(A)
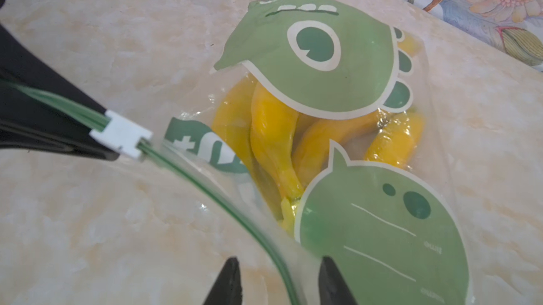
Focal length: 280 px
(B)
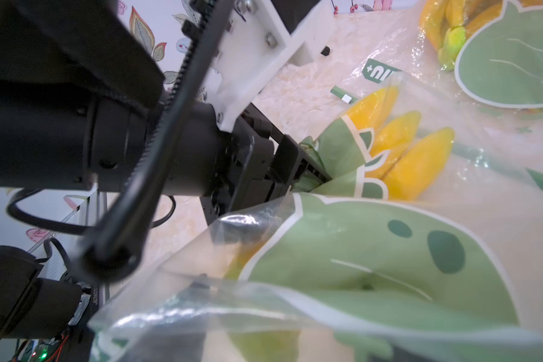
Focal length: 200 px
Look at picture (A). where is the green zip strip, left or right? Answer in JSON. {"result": "left"}
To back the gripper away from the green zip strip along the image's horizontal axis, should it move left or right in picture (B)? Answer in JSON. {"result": "left"}
